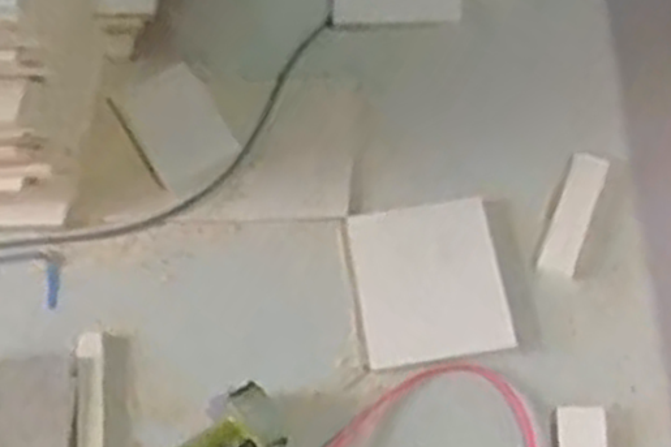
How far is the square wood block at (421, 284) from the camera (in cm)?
171.9
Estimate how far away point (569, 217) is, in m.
1.754
